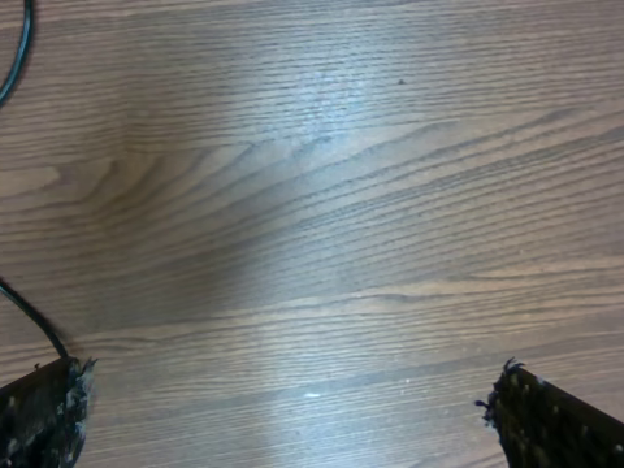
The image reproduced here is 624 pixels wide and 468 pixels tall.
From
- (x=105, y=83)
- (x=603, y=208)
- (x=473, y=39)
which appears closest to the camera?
(x=105, y=83)

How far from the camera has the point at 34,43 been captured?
0.852ft

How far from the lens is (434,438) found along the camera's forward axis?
1.206ft

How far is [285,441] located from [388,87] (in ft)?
0.945

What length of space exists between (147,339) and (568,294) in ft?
1.116

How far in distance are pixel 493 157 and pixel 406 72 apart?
0.304 ft

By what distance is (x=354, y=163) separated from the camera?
0.307 m

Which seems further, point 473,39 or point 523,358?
point 523,358

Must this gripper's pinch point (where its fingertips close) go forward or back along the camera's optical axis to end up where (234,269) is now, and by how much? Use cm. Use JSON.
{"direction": "forward", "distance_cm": 21.4}

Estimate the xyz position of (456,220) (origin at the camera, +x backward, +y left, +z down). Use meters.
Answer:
(-0.328, -0.111, -0.010)

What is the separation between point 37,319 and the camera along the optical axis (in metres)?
0.292

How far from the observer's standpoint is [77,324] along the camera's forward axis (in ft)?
0.984

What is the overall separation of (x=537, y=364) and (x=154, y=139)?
35.8cm

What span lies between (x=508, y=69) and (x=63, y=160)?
319 mm

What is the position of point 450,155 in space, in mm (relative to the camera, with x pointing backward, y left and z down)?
(-317, -102, -58)

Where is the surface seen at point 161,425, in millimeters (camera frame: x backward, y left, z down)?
(-327, 119, 151)

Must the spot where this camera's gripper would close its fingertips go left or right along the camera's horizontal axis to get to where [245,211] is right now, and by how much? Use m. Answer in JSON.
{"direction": "left", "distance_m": 0.043}

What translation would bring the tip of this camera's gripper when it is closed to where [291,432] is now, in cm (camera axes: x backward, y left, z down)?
(-25.0, 1.2, 12.9)

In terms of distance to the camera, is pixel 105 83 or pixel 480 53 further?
pixel 480 53

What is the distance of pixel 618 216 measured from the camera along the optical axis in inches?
13.72

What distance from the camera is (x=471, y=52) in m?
0.303

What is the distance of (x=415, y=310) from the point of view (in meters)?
0.338

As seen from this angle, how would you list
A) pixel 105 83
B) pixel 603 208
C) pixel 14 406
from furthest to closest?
1. pixel 603 208
2. pixel 105 83
3. pixel 14 406

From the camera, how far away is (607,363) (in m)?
0.378

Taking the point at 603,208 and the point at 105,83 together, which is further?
the point at 603,208

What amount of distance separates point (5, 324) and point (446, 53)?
369 mm

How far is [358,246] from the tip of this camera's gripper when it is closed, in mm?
230
